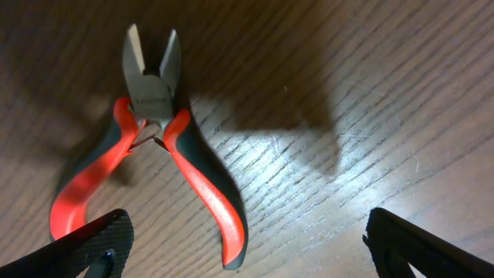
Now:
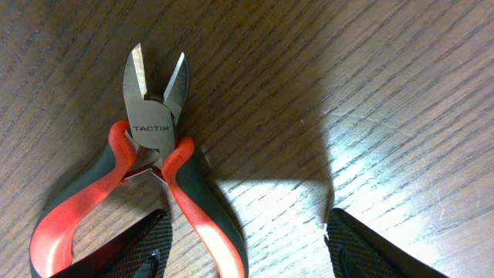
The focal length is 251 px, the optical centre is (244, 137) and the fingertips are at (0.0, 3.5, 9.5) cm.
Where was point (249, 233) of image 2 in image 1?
[246, 196]
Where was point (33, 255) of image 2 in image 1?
[53, 228]
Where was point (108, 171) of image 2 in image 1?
[115, 143]
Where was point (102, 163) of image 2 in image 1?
[110, 135]
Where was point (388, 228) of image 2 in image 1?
[371, 182]
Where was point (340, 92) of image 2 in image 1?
[317, 58]
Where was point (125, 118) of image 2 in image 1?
[127, 93]
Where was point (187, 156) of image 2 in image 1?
[184, 125]
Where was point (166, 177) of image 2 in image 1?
[168, 144]
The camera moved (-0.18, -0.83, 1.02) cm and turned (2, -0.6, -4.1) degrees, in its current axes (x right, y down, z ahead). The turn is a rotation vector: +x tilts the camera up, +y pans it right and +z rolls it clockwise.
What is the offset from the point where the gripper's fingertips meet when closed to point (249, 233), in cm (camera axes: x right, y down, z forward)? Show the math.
Same point in image 1: (246, 196)
Lens distortion: small
Corrected for the turn = (246, 196) rotated by (-2, 0.6, 4.1) degrees = (244, 205)
Parallax in y = 205 − 233 = -28 px
Pixels from centre = 205 − 137 = 68 px
Depth = (focal length × move down − pixels from centre × move ahead) / parallax = (251 × (-0.83) − 68 × 1.02) / (-28) = (-208.33 − 69.36) / (-28) = -277.69 / (-28) = 9.9 cm
Right of the camera = (x − centre x) × depth / focal length = (249 − 244) × 9.9 / 251 = 0.2 cm
Down from the camera = (y − centre y) × depth / focal length = (233 − 137) × 9.9 / 251 = 3.8 cm
From the fingertips = (right, down, depth) − fingertips = (0.2, 3.8, 9.9) − (0.0, 3.5, 9.5) = (0.2, 0.3, 0.4) cm
Would the fingertips close on that exact spot? yes
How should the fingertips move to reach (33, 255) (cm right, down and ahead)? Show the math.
Same point in image 1: (53, 228)
Lens distortion: small
Corrected for the turn = (53, 228) rotated by (-2, 0.6, 4.1) degrees = (48, 223)
Parallax in y = 223 − 255 = -32 px
Pixels from centre = 223 − 137 = 86 px
Depth = (focal length × move down − pixels from centre × move ahead) / parallax = (251 × (-0.83) − 86 × 1.02) / (-32) = (-208.33 − 87.72) / (-32) = -296.05 / (-32) = 9.3 cm
Right of the camera = (x − centre x) × depth / focal length = (33 − 244) × 9.3 / 251 = -7.8 cm
Down from the camera = (y − centre y) × depth / focal length = (255 − 137) × 9.3 / 251 = 4.4 cm
From the fingertips = (right, down, depth) − fingertips = (-7.8, 4.4, 9.3) − (0.0, 3.5, 9.5) = (-7.8, 0.9, -0.2) cm
Would the fingertips close on that exact spot? no
